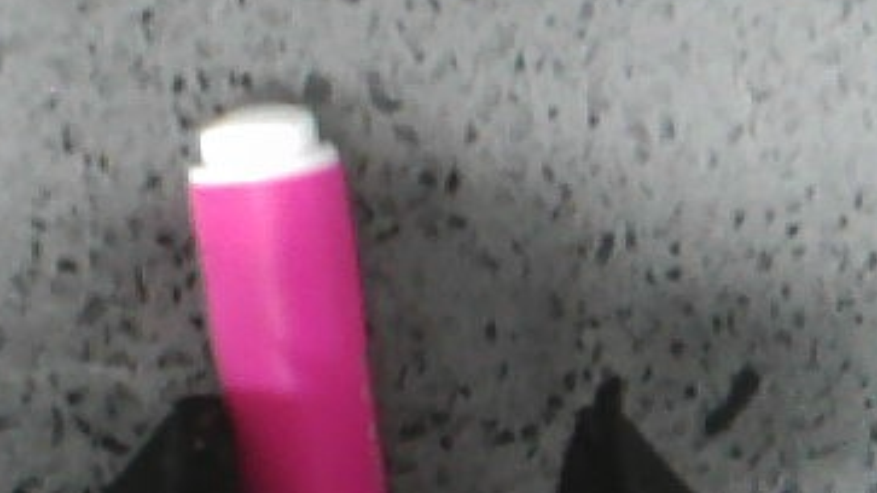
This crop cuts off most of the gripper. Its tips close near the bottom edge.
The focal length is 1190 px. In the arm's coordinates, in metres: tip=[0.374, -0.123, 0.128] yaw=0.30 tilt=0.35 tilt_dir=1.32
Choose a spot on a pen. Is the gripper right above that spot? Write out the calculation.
Pen: pixel (303, 445)
Spot straight below the gripper: (395, 491)
Error right in the picture: about -0.010 m
Error up in the picture: about 0.005 m
Picture right, in the arm's axes = (cos(yaw), sin(yaw)) = (cos(0.30), sin(0.30)) = (0.955, 0.296)
Picture up, in the arm's axes = (-sin(yaw), cos(yaw)) = (-0.296, 0.955)
Move = error right * picture right + error up * picture up = -0.010 * (0.955, 0.296) + 0.005 * (-0.296, 0.955) = (-0.011, 0.002) m
Goal = tip + move = (0.374, -0.123) + (-0.011, 0.002) = (0.363, -0.121) m
Distance to move = sqrt((-0.011)^2 + 0.002^2) = 0.011 m
Lined up (within 0.02 m)? 0.011 < 0.02, so yes
